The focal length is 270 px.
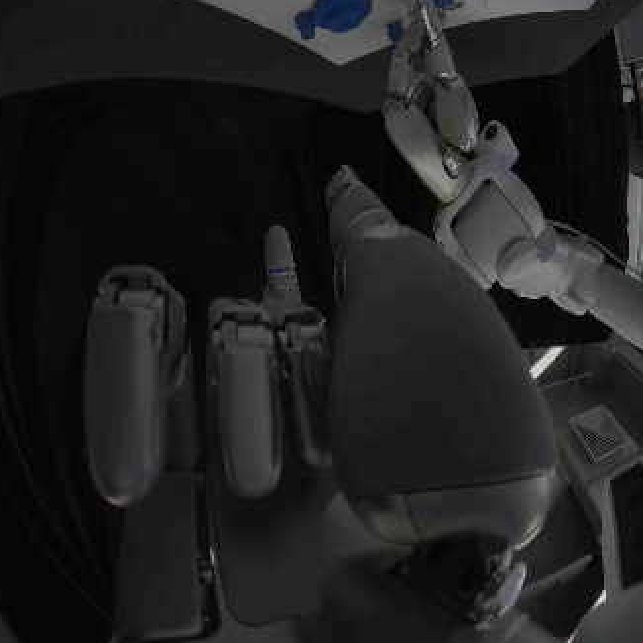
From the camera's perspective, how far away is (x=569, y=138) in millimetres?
847

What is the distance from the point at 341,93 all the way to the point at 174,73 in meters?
0.391

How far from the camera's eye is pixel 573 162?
879 mm

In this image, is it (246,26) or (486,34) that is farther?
(486,34)

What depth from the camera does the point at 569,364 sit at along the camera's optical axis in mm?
2098

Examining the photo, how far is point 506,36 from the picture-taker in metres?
0.247

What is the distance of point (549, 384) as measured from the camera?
7.302 feet

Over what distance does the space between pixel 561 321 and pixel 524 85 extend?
1072 mm

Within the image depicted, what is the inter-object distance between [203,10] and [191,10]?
0.011 m

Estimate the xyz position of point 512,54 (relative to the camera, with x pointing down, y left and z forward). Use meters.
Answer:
(-0.399, -0.364, 0.307)

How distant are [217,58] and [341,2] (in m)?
0.163

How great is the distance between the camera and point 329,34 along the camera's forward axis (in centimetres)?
24.4

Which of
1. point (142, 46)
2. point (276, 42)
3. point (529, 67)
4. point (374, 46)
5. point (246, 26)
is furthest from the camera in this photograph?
point (529, 67)

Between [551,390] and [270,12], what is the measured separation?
11.150ft

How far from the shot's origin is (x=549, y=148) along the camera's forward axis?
36.20 inches

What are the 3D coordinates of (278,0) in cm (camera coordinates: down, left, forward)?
(-23.3, 4.6, 16.6)

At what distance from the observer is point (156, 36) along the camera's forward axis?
0.517 feet

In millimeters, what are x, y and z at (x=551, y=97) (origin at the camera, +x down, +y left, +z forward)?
(-888, -1188, 814)

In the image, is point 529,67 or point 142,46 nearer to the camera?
point 142,46

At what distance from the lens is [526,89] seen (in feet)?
2.827

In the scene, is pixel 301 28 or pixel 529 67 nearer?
pixel 301 28

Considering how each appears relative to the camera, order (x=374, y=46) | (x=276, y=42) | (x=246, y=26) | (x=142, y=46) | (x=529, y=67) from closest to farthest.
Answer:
1. (x=142, y=46)
2. (x=246, y=26)
3. (x=276, y=42)
4. (x=374, y=46)
5. (x=529, y=67)

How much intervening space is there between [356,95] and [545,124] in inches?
46.88
